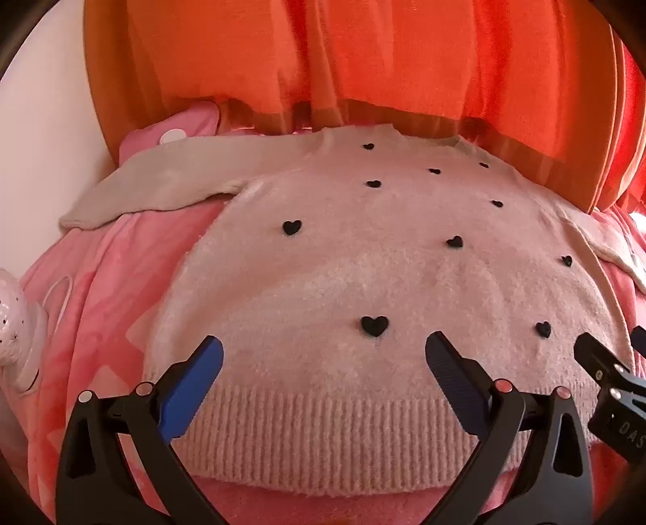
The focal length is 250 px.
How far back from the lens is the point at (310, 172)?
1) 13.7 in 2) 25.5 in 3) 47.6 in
1)
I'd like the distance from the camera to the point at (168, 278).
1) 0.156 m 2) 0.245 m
2)
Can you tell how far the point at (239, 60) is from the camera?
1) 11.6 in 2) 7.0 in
1)
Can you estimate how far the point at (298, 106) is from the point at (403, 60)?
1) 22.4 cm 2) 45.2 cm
1)
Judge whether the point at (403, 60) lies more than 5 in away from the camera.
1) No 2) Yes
2)
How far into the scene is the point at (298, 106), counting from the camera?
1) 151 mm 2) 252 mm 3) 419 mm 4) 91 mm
3)
